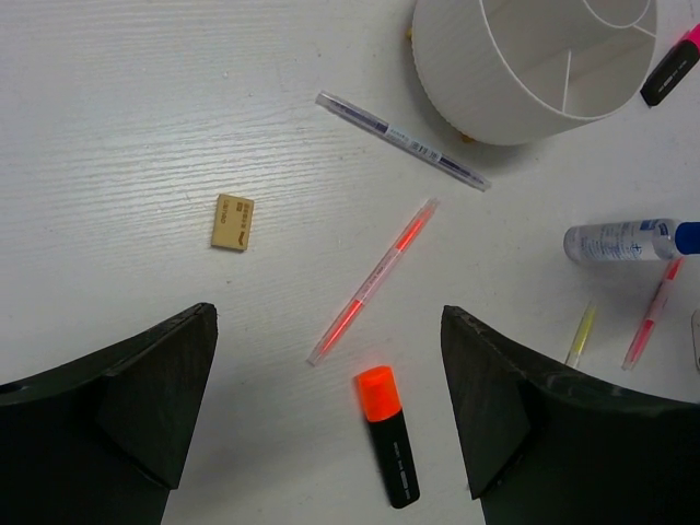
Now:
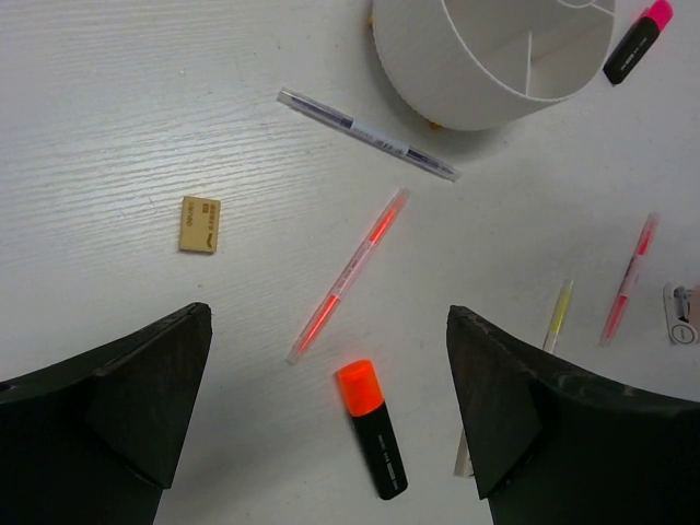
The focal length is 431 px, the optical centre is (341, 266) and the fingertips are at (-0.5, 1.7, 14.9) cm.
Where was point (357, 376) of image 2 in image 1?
[376, 382]
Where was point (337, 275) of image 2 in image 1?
[362, 280]
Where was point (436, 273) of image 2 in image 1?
[460, 285]
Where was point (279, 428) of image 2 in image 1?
[297, 427]
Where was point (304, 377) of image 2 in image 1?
[324, 379]
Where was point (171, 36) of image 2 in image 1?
[217, 40]
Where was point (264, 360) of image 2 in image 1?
[285, 359]
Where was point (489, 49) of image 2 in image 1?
[527, 66]
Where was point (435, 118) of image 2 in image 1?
[468, 131]
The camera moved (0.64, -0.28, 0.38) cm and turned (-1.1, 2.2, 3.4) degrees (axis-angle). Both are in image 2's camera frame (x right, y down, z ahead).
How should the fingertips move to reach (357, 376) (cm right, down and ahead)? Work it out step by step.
Same point in image 1: (376, 382)
Lens distortion: small
Without the rotation = (376, 382) rotated by (1.1, -2.2, -3.4) degrees = (366, 371)
Shift in x = 366 - 357 = 9 px, too small to triangulate
Estimated depth ~ 30.0 cm
Right of the camera = (x - centre x) * depth / focal length = (357 - 341) * 30.0 / 431 = 1.1 cm
Down from the camera = (y - centre y) * depth / focal length = (376 - 266) * 30.0 / 431 = 7.7 cm
From the fingertips = (right, down, depth) - fingertips = (1.1, 7.7, 30.0) - (-0.5, 1.7, 14.9) = (1.6, 6.0, 15.1) cm
Would the fingertips close on that exact spot? no
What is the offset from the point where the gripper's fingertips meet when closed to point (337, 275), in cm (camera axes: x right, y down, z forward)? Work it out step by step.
Same point in image 1: (362, 280)
Lens distortion: small
Without the rotation = (362, 280) rotated by (1.1, -2.2, -3.4) degrees = (346, 271)
Shift in x = 346 - 337 = 9 px, too small to triangulate
Estimated depth ~ 31.0 cm
Right of the camera = (x - centre x) * depth / focal length = (337 - 341) * 31.0 / 431 = -0.3 cm
Down from the camera = (y - centre y) * depth / focal length = (275 - 266) * 31.0 / 431 = 0.6 cm
From the fingertips = (right, down, depth) - fingertips = (-0.3, 0.6, 31.0) - (-0.5, 1.7, 14.9) = (0.2, -1.1, 16.1) cm
Would the fingertips close on that exact spot? no
